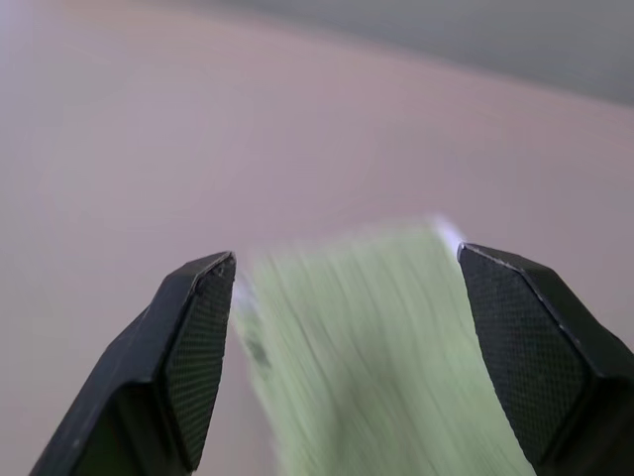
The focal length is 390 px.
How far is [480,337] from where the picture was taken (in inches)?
3.56

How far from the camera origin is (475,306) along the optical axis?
3.70 inches

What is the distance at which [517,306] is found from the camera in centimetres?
7.4

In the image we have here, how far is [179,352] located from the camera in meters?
0.063

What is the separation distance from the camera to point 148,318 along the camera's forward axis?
0.214ft

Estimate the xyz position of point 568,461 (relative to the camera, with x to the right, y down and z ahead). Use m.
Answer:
(0.042, 0.037, 0.064)

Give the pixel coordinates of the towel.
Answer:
[368,337]

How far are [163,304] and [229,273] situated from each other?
3.0 cm

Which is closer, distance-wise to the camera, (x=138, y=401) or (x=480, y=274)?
(x=138, y=401)

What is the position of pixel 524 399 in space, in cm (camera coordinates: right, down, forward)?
(4.0, 3.0, 7.2)

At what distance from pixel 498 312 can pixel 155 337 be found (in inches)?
2.65

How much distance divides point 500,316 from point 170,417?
0.066 m

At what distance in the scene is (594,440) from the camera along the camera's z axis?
0.197ft

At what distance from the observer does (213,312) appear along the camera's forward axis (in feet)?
0.267

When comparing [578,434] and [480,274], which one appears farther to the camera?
[480,274]

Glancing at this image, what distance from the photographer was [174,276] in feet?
0.247
